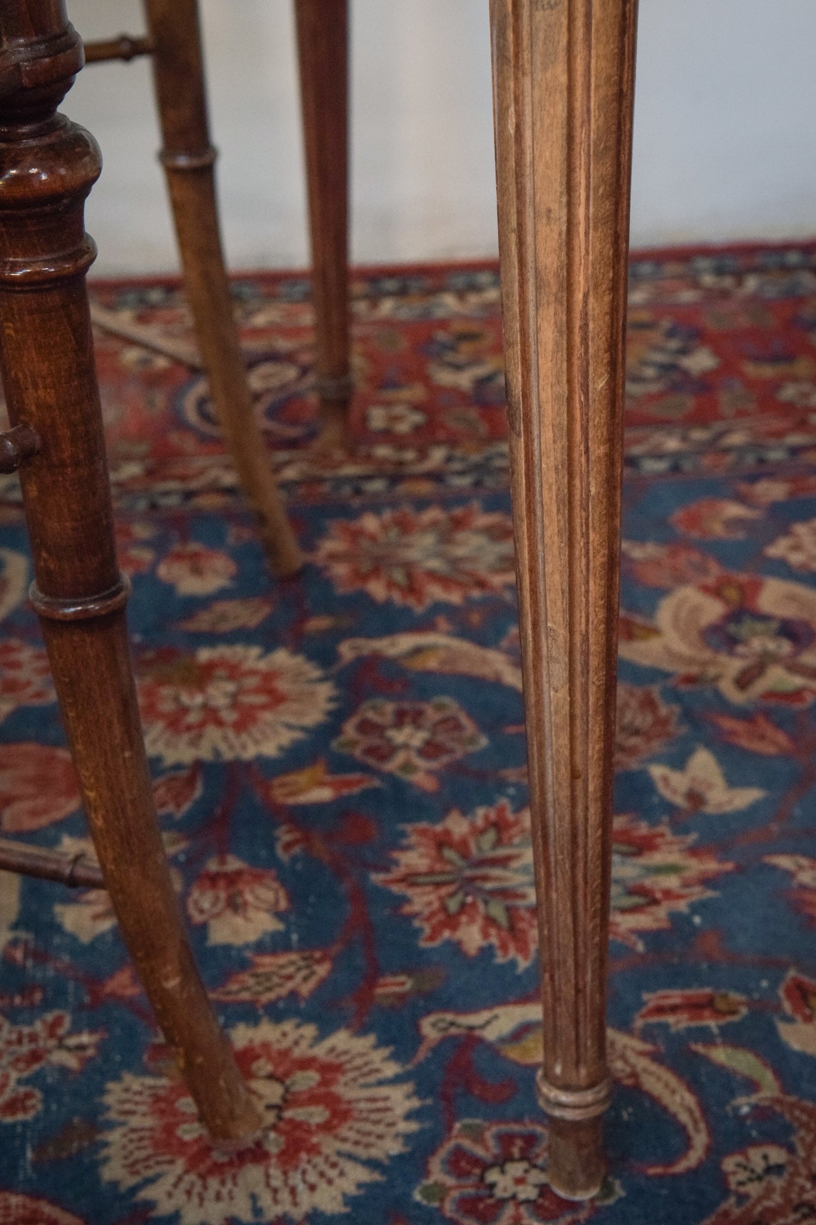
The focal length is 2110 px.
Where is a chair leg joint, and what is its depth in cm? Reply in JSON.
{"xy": [81, 603], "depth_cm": 84.3}
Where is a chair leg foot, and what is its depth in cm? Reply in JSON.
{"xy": [576, 1158], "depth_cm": 93.6}
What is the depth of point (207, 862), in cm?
114.3
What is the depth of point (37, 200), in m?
0.779
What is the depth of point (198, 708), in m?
1.268
